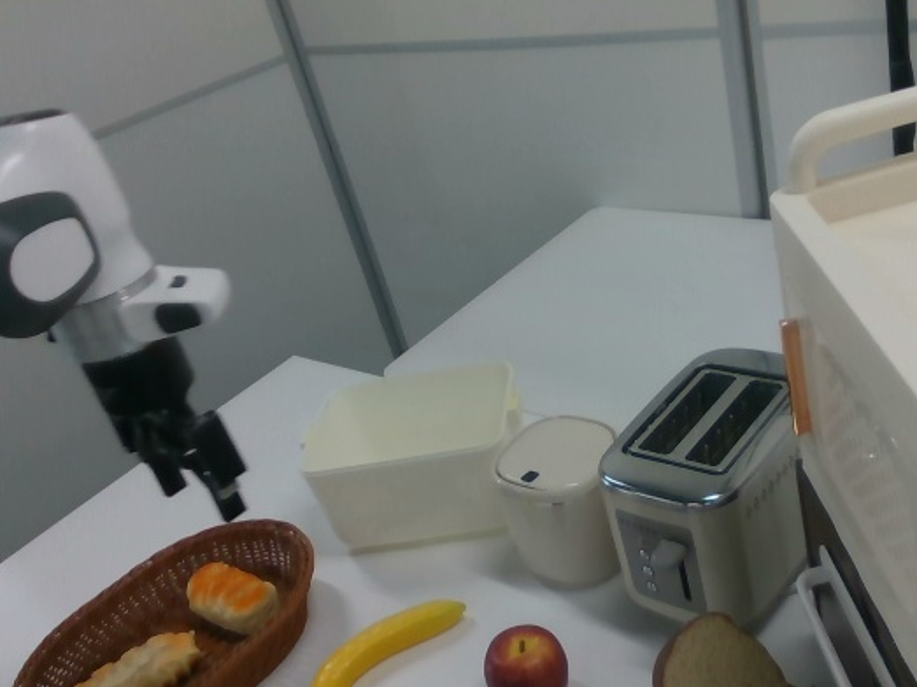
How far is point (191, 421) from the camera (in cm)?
84.5
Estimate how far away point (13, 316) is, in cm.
69.8
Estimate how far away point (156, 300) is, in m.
0.802
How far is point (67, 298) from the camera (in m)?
0.732
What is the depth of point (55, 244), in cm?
71.6
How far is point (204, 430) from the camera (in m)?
0.842
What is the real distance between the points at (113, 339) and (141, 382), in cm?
4.4
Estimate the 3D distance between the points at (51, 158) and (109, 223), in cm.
6.0
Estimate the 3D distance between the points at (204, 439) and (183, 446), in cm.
4.2
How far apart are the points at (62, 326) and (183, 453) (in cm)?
13.7
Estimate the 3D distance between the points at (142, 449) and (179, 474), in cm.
5.8
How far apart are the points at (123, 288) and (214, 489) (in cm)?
18.4
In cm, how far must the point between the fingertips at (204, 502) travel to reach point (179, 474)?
4.6
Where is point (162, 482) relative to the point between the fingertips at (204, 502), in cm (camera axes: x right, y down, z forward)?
-4.2, -1.6, 1.3
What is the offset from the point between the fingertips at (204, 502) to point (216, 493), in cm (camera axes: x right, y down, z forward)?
2.7, -1.2, -5.0
